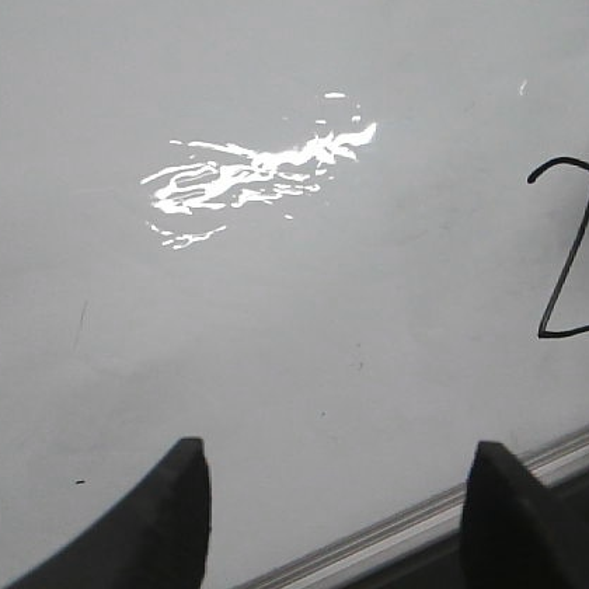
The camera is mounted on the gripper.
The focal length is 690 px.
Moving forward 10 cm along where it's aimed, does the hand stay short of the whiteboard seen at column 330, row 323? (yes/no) Yes.
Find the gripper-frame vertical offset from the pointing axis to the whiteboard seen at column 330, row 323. 4.0 cm down.
